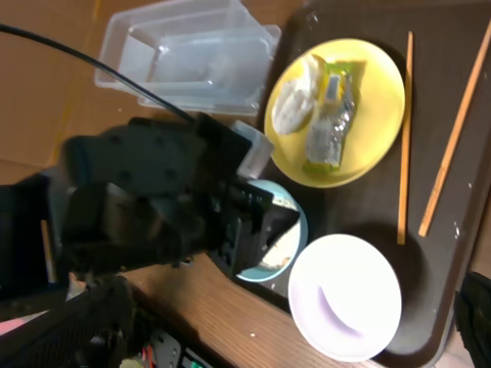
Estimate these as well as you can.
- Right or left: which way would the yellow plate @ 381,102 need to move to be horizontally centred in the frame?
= left
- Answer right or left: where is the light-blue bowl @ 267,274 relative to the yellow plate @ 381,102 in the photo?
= left
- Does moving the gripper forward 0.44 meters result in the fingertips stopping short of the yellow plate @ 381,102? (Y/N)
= N
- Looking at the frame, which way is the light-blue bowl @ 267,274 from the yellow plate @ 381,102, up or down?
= down
